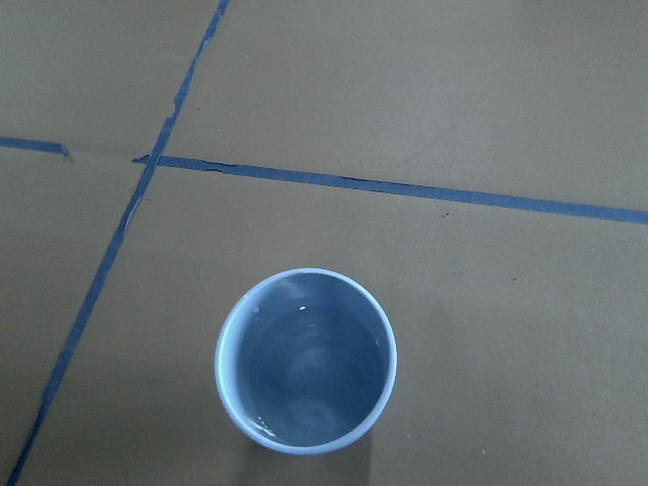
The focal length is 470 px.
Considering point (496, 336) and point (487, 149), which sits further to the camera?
point (487, 149)

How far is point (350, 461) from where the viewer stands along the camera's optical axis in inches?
10.78

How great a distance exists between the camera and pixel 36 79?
0.450m

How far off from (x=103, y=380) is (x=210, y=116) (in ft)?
0.743

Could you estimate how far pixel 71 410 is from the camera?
0.994 feet

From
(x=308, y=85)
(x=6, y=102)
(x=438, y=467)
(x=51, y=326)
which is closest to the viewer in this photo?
(x=438, y=467)

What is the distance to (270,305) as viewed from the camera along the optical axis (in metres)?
0.230

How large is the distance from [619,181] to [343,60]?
0.243 metres

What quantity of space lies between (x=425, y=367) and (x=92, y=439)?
214mm

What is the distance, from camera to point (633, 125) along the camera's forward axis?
1.172 ft

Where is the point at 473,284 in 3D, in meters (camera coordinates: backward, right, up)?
(-0.314, 0.099, -0.029)

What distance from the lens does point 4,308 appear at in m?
0.341

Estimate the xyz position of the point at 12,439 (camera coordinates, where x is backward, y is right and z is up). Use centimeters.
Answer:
(-29.8, -20.0, -12.7)

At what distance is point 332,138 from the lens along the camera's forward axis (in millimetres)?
381

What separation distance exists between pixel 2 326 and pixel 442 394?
30.9 cm

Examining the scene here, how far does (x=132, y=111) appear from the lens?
1.370 feet

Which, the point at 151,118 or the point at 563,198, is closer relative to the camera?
the point at 563,198

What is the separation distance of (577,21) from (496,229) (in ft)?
0.741

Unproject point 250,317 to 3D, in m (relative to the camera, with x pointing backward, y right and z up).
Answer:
(-0.223, -0.036, -0.036)

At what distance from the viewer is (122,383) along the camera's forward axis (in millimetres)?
308

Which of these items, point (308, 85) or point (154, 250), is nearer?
point (154, 250)

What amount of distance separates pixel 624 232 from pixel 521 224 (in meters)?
0.067

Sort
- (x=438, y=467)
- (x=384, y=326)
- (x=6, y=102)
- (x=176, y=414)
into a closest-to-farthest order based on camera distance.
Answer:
(x=384, y=326)
(x=438, y=467)
(x=176, y=414)
(x=6, y=102)
